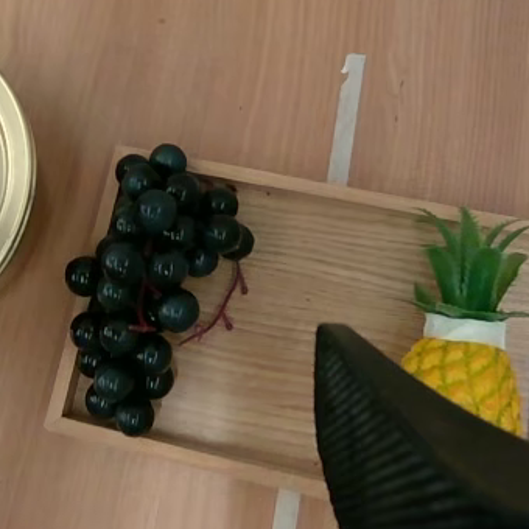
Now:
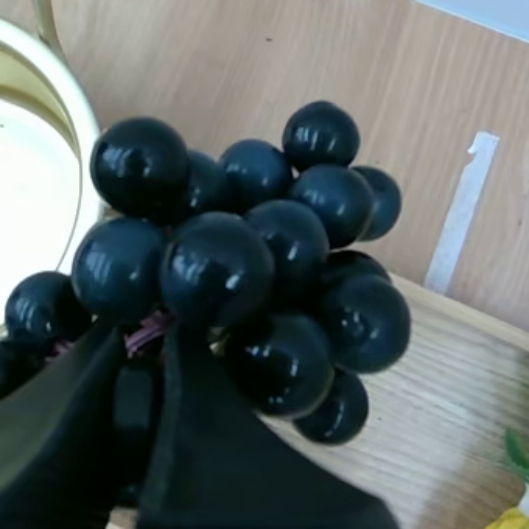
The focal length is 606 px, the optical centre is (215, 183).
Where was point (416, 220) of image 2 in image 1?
[309, 136]
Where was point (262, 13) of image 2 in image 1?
[152, 1]
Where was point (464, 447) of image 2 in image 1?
[381, 307]
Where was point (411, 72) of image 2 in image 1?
[283, 19]
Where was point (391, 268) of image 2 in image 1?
[297, 178]
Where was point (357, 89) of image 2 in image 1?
[241, 43]
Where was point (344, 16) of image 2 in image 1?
out of view
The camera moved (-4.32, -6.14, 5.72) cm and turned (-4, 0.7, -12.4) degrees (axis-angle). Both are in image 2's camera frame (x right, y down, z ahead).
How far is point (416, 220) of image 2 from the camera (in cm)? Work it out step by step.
Same point in image 1: (309, 136)
Lens distortion: small
Corrected for the turn = (309, 136) rotated by (4, -0.7, 12.4) degrees = (315, 114)
Shift in y = 114 − 220 = -106 px
Pixels from centre = 114 − 183 = -69 px
Depth = (focal length × move down − pixels from centre × move ahead) ÷ shift = (606 × (-6.14) − (-69) × 5.72) ÷ (-106) = (-3720.84 − (-394.68)) ÷ (-106) = -3326.16 ÷ (-106) = 31.4 cm
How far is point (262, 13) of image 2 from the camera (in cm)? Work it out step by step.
Same point in image 1: (152, 1)
Lens distortion: small
Corrected for the turn = (152, 1) rotated by (4, -0.7, 12.4) degrees = (189, -57)
Shift in x = 189 − 262 = -73 px
Pixels from centre = 189 − 215 = -26 px
Depth = (focal length × move right − pixels from centre × move ahead) ÷ shift = (606 × (-4.32) − (-26) × 5.72) ÷ (-73) = (-2617.92 − (-148.72)) ÷ (-73) = -2469.2 ÷ (-73) = 33.8 cm
